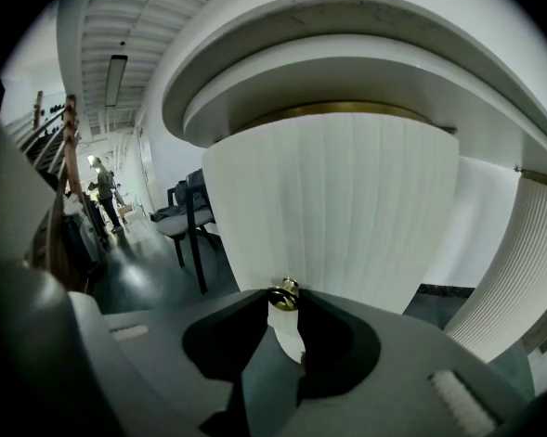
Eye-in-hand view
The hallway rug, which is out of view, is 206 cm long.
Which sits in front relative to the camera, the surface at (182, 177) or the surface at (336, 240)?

The surface at (336, 240)

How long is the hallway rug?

206 cm

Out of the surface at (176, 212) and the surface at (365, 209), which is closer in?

The surface at (365, 209)

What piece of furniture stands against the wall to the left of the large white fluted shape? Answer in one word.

Chair

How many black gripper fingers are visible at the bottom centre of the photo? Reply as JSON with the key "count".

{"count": 2}

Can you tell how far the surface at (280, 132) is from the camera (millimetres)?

69 mm

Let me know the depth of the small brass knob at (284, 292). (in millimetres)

96 mm

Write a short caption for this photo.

Gripper reaching for a brass knob

